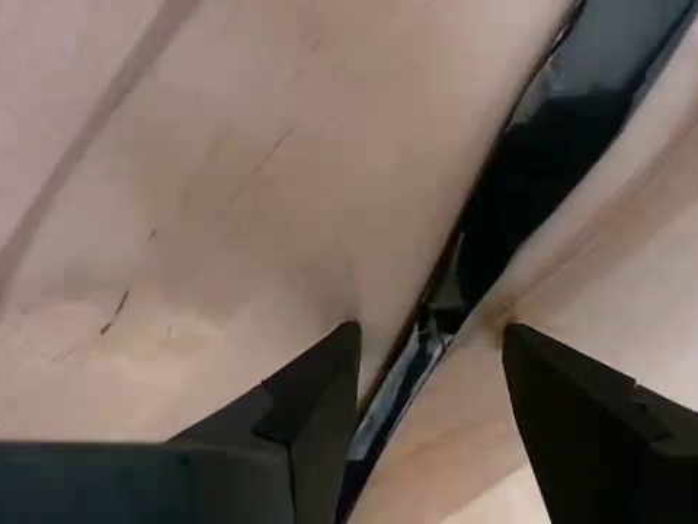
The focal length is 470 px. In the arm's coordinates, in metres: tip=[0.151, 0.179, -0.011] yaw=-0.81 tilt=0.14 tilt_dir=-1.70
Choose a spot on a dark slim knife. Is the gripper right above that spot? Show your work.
Dark slim knife: pixel (508, 204)
Where the gripper would land: (437, 348)
Gap right in the picture ≈ 0.012 m
Gap up in the picture ≈ 0.036 m
Picture right, in the arm's axes = (cos(yaw), sin(yaw)) = (cos(-0.81), sin(-0.81)) = (0.689, -0.724)
Picture up, in the arm's axes = (-sin(yaw), cos(yaw)) = (0.724, 0.689)
Move = gap right · picture right + gap up · picture up = 0.012 · (0.689, -0.724) + 0.036 · (0.724, 0.689) = (0.034, 0.016) m
Goal = tip + move = (0.151, 0.179) + (0.034, 0.016) = (0.185, 0.195) m
Length of the move = √(0.034² + 0.016²) = 0.038 m
Lined up (within 0.02 m)? 0.038 ≥ 0.02, so no
